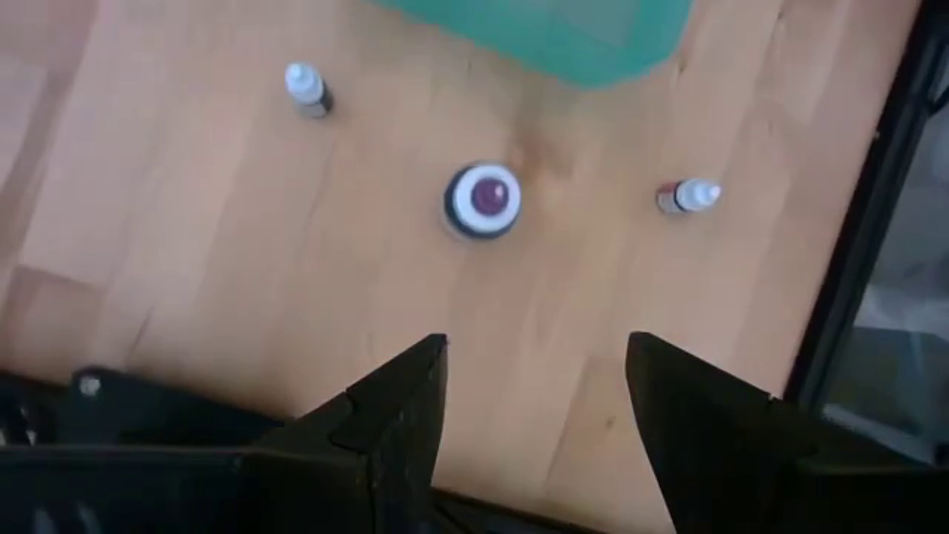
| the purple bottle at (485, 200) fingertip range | 154 mm |
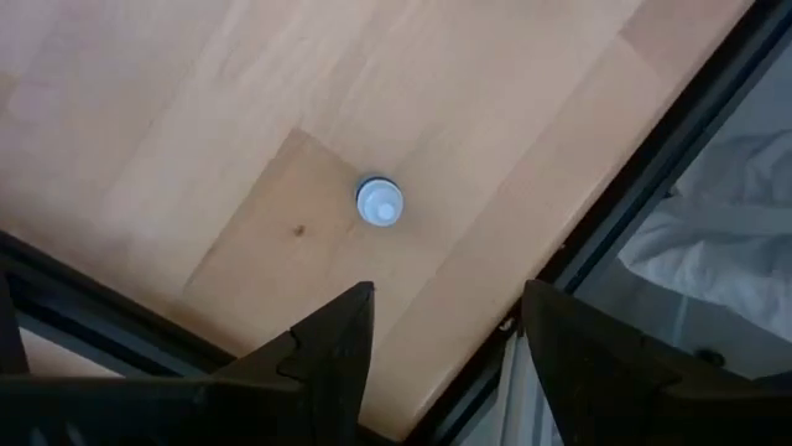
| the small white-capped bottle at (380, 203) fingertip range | 56 mm |
